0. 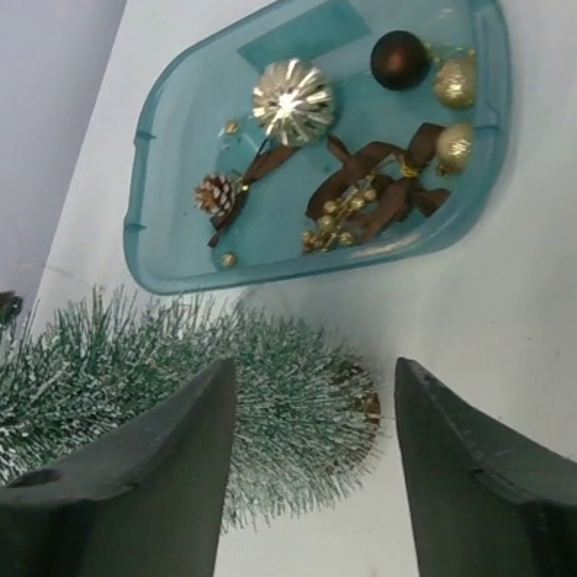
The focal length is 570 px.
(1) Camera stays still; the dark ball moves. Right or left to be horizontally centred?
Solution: Left.
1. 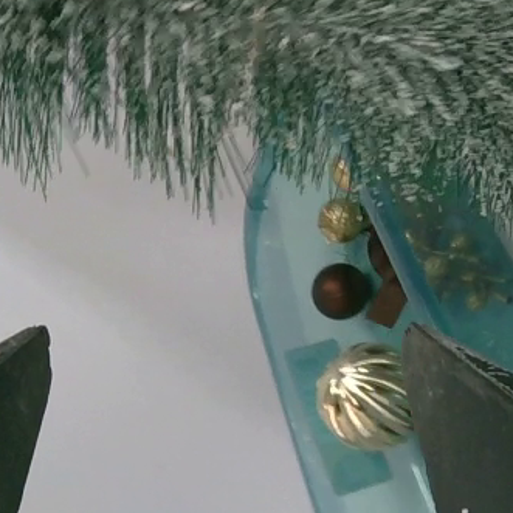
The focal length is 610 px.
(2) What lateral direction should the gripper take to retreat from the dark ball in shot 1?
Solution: Left.
